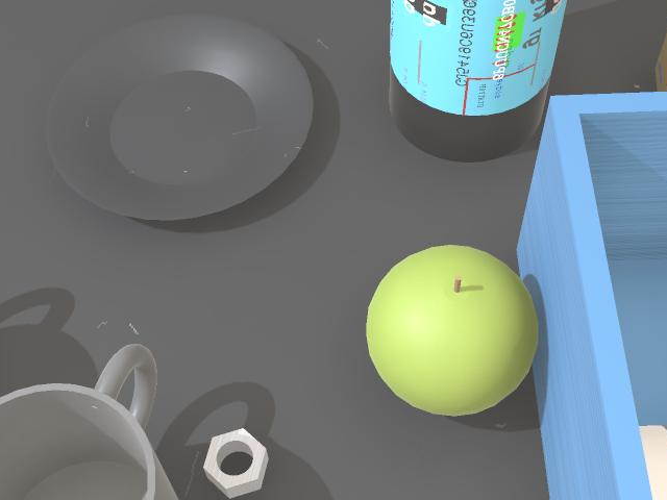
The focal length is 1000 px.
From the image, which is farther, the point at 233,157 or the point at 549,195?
the point at 233,157

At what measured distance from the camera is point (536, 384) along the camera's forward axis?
479 millimetres

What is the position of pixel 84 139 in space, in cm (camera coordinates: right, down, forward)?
(-14.1, -6.3, 56.1)

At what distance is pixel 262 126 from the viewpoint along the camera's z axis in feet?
1.863

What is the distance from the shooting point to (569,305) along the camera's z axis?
399 mm

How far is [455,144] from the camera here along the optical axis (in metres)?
0.544

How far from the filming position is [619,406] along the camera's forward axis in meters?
0.347

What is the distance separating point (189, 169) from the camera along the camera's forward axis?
0.556 metres

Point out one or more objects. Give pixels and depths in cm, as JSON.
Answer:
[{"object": "nut", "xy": [228, 447], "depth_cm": 46.2}, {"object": "mug", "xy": [58, 443], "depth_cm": 44.1}]

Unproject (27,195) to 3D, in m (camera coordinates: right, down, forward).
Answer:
(-0.171, -0.031, 0.555)

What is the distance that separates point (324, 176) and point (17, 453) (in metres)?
0.223

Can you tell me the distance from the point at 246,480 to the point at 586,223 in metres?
0.187

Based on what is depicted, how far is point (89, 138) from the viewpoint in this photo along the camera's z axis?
0.563 meters

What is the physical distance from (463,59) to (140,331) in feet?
0.692

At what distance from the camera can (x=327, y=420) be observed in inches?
18.75

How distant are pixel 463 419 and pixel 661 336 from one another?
107 millimetres
